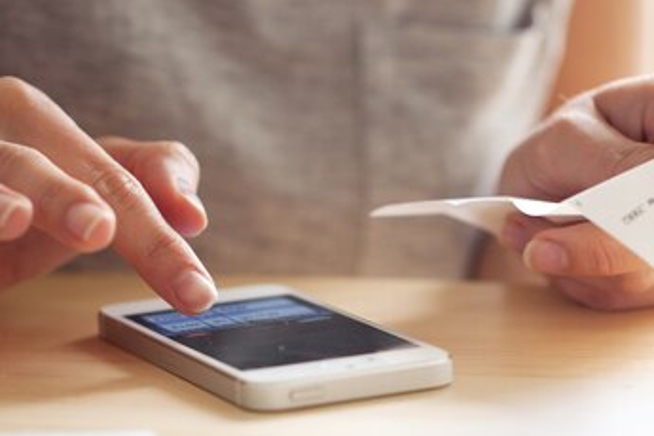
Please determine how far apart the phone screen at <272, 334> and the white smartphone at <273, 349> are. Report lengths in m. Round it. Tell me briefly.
Roughly 0.02 meters.
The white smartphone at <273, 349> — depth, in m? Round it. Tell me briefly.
About 0.67 meters from the camera.
